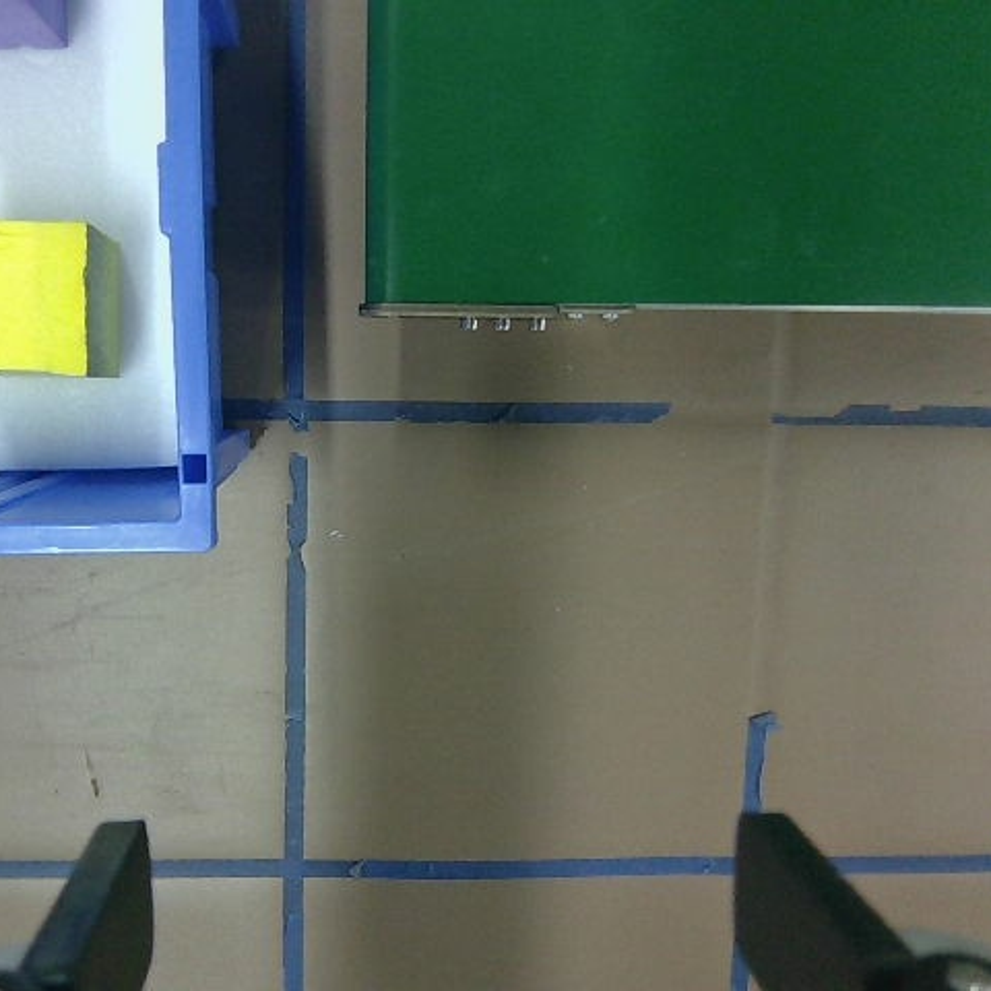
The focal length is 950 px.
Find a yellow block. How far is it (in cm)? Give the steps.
Position in the image: (17, 296)
Edges: (21, 369), (23, 221)
Size in pixels = √((23 − 21)² + (369 − 221)²) = 148 px
Physical size ≈ 5.9 cm
Depth = focal length × physical size / size in pixels = 950 × 5.9 / 148 = 37.9 cm
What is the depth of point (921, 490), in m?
0.481
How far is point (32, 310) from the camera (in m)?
0.383
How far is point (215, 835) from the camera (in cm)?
50.1
